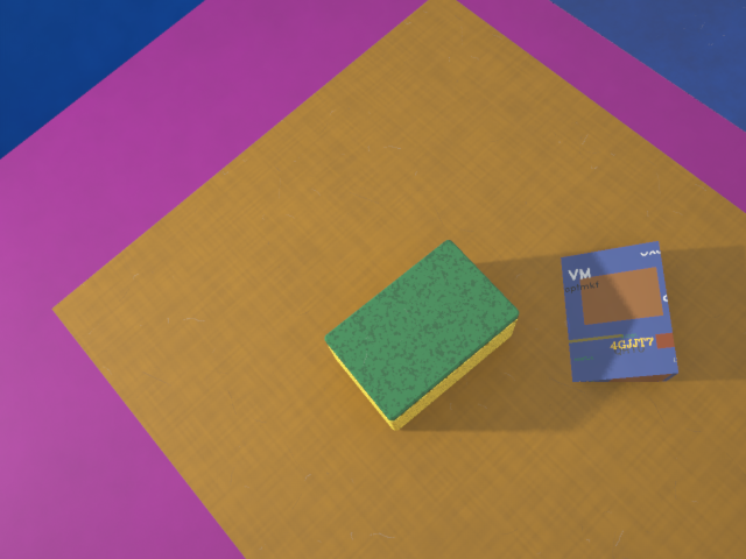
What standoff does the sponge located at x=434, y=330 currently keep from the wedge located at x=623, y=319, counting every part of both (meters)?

About 0.031m.

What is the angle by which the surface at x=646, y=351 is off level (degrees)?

About 23 degrees.

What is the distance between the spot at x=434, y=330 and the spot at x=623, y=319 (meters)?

About 0.105m.

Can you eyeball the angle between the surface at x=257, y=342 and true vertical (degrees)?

About 90 degrees.

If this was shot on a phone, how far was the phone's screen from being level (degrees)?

About 21 degrees.

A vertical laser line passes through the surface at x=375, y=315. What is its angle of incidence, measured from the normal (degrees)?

About 0 degrees.

